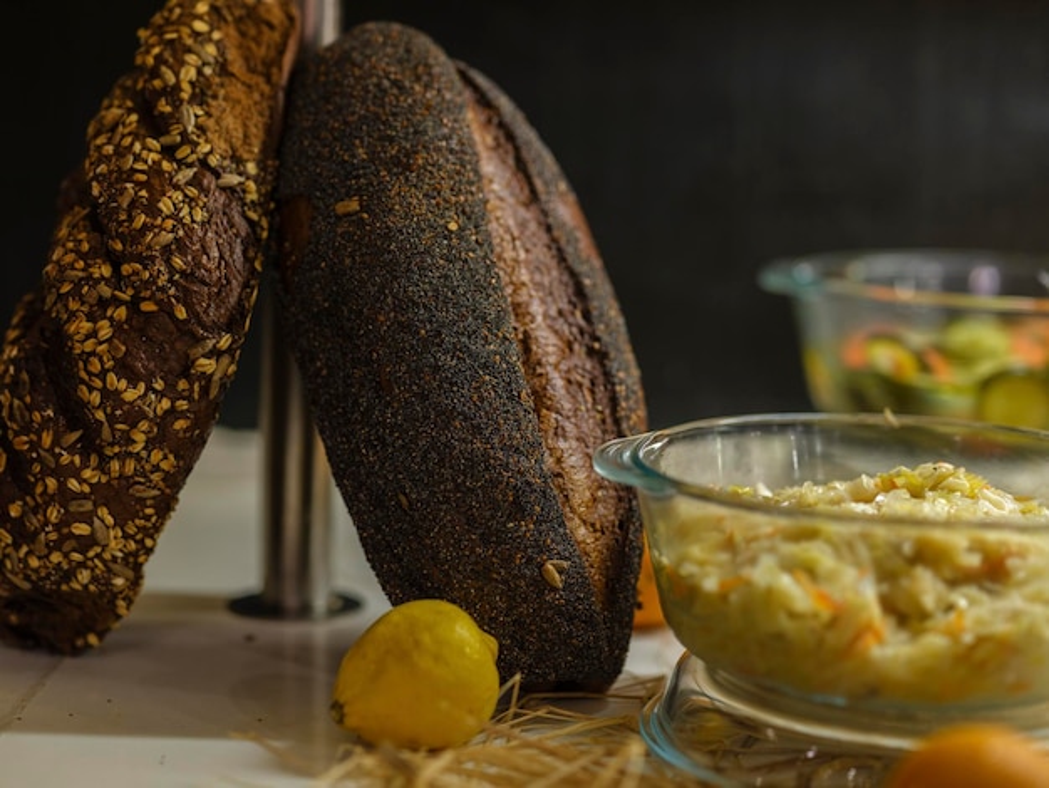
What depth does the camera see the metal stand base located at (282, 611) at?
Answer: It's about 1047mm away.
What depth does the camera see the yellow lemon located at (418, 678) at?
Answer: It's about 836mm away.
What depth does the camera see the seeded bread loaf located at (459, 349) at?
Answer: It's about 887mm away.
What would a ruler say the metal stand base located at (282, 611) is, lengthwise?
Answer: I'd put the metal stand base located at (282, 611) at 63mm.
